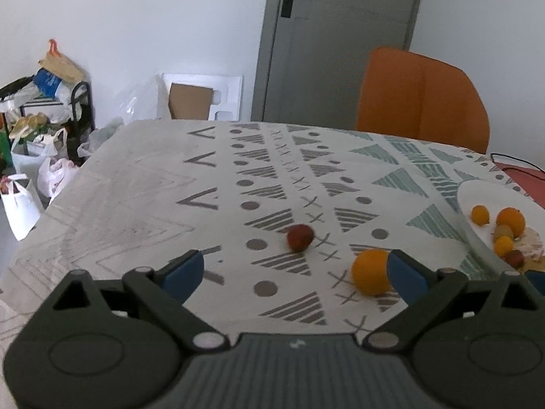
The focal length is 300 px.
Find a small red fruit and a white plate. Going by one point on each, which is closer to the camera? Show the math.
Small red fruit: at (300, 237), depth ≈ 25.2 cm
White plate: at (540, 213), depth ≈ 32.7 cm
Compare the depths: 25.2 < 32.7
Closer: small red fruit
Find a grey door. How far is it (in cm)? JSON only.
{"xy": [348, 15], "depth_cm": 147.1}
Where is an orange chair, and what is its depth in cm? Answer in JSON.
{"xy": [424, 99], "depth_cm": 80.3}
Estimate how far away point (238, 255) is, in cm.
24.0
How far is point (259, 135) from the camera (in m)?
0.447
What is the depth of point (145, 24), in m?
1.296
